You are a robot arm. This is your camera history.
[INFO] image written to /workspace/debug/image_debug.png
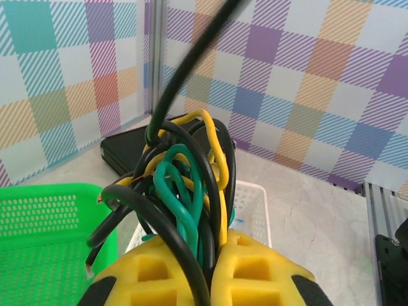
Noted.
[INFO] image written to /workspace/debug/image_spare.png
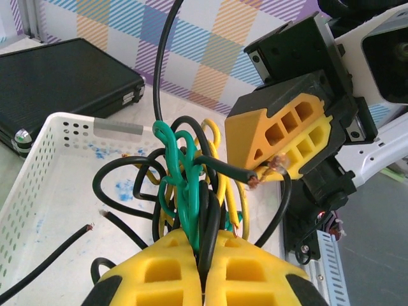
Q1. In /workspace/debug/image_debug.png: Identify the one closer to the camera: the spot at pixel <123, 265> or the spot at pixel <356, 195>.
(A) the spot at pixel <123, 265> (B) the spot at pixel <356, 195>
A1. (A) the spot at pixel <123, 265>

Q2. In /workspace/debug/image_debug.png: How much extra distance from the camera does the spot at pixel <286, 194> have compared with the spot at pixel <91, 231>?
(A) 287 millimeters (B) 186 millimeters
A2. (B) 186 millimeters

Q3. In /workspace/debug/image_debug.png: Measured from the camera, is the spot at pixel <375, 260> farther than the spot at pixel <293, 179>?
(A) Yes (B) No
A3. (B) No

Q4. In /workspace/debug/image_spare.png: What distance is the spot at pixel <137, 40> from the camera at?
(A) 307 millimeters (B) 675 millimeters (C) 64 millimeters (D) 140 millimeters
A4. (B) 675 millimeters

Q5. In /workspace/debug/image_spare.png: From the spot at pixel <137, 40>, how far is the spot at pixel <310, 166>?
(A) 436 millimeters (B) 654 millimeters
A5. (B) 654 millimeters

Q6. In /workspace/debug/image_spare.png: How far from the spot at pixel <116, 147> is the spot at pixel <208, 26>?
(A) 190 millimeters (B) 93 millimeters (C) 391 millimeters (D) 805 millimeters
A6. (C) 391 millimeters

